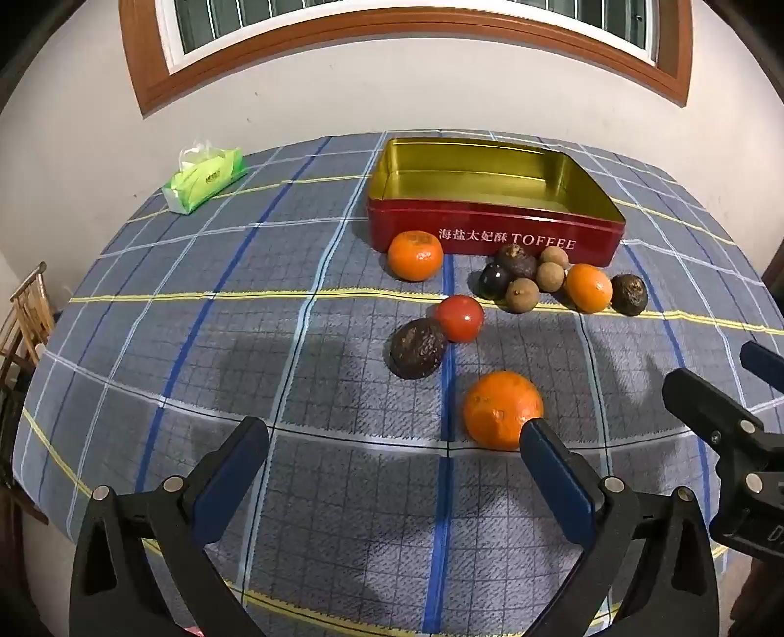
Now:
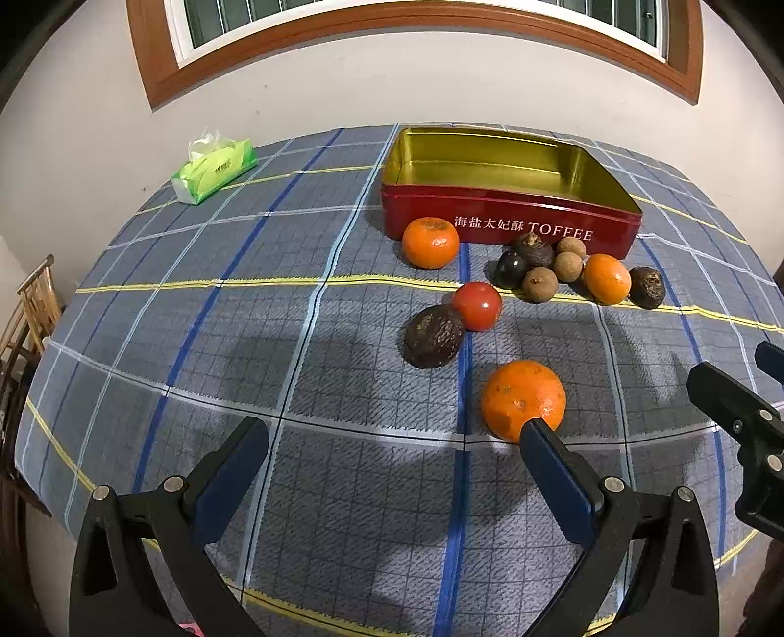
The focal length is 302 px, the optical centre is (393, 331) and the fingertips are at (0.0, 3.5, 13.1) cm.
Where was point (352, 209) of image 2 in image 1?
[339, 221]
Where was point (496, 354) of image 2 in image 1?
[478, 364]
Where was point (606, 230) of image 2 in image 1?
[589, 239]
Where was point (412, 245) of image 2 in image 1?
[398, 259]
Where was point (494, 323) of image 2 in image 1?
[476, 334]
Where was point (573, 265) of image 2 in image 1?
[554, 275]
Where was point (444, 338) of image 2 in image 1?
[427, 351]
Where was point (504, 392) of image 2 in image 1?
[485, 402]
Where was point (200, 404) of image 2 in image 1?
[196, 415]
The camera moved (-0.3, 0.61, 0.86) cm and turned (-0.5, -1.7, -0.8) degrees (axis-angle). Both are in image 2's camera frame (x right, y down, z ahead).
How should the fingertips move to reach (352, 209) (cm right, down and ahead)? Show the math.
Same point in image 1: (339, 221)
Lens distortion: small
With the camera's turn undone = (339, 221) rotated by (0.5, 1.7, 0.8) degrees = (350, 218)
Disparity in y = 218 - 209 = 9 px, too small to triangulate
Depth ≈ 28.5 cm
Right of the camera ≈ -4.1 cm
Down from the camera ≈ -12.3 cm
Offset = (right, down, depth) - fingertips = (-4.1, -12.3, 28.5) - (0.0, 3.5, 13.1) = (-4.1, -15.8, 15.4) cm
Is that point where the fingertips would close? no
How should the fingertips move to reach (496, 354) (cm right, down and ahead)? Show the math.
Same point in image 1: (478, 364)
Lens distortion: small
With the camera's turn undone = (478, 364) rotated by (0.5, 1.7, 0.8) degrees = (487, 363)
Disparity in x = 487 - 496 = -9 px, too small to triangulate
Depth ≈ 17.2 cm
Right of the camera ≈ 6.1 cm
Down from the camera ≈ 1.3 cm
Offset = (right, down, depth) - fingertips = (6.1, 1.3, 17.2) - (0.0, 3.5, 13.1) = (6.1, -2.2, 4.1) cm
Is that point where the fingertips would close? no
